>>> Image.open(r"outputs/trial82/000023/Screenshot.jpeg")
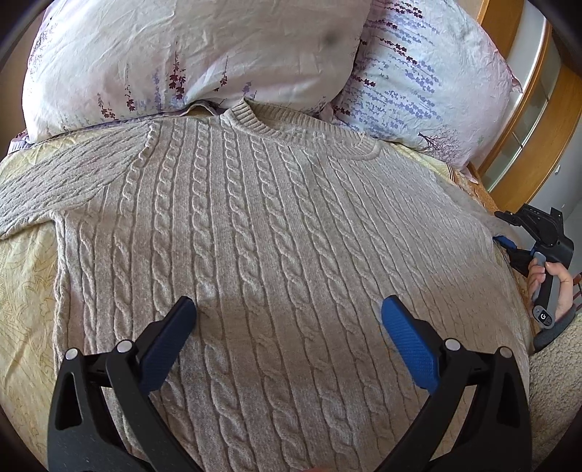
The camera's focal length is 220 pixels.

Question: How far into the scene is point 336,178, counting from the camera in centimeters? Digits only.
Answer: 22.3

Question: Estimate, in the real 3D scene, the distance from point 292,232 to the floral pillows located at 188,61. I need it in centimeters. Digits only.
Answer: 22.0

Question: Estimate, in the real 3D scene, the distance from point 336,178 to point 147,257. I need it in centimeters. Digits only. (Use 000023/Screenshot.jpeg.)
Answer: 18.8

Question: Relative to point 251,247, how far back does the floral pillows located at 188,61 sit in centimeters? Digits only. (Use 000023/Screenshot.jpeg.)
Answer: 2.5

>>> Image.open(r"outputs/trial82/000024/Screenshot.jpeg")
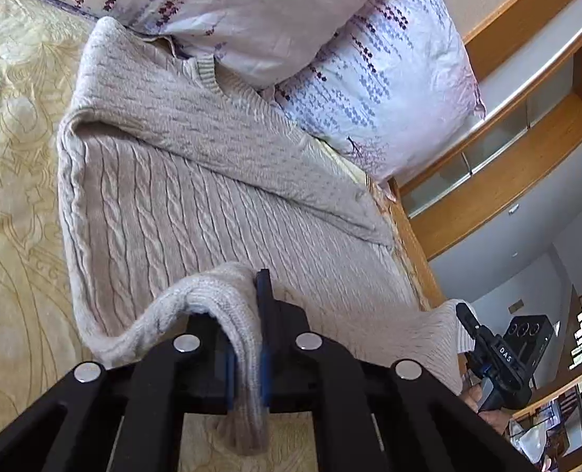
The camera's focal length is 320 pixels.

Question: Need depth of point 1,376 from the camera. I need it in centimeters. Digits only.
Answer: 8.2

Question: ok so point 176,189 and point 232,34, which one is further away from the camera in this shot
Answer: point 232,34

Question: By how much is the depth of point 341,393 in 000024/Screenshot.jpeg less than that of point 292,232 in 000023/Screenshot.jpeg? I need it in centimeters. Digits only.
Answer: 9.4

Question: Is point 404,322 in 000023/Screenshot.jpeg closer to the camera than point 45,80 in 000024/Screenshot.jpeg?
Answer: Yes

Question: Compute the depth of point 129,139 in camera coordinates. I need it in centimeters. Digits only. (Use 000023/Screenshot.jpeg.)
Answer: 18.1

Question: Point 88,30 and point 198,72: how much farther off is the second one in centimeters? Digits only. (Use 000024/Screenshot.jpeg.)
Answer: 11.4

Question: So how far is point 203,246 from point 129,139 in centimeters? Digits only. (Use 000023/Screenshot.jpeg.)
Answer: 17.2

